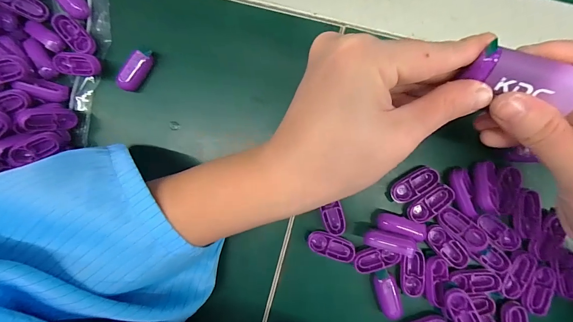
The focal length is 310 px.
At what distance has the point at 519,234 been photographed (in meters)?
0.212

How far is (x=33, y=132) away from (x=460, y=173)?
0.990ft

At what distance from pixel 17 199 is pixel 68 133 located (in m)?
0.084

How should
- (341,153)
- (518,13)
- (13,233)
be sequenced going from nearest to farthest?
(341,153)
(13,233)
(518,13)

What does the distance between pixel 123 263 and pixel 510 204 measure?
9.66 inches

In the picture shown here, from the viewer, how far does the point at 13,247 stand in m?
0.161

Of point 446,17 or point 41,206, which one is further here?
point 446,17

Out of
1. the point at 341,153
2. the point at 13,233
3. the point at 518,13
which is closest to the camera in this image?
the point at 341,153

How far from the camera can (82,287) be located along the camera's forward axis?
16.1 centimetres

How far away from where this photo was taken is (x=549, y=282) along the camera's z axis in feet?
0.694

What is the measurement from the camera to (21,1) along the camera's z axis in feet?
0.738

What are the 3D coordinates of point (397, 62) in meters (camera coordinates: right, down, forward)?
(0.048, -0.042, 0.132)

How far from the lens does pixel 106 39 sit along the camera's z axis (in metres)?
0.235

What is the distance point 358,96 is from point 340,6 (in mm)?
124

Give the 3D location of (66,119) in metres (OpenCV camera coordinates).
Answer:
(-0.165, -0.031, 0.231)

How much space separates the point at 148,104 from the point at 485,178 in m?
0.246

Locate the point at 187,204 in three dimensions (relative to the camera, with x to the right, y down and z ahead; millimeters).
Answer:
(-52, 23, 162)

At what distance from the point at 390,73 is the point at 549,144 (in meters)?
0.083

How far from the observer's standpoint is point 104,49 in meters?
0.235

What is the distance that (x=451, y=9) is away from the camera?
22.1 cm

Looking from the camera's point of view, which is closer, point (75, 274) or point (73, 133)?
point (75, 274)

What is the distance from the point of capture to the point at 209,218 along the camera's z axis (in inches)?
6.37
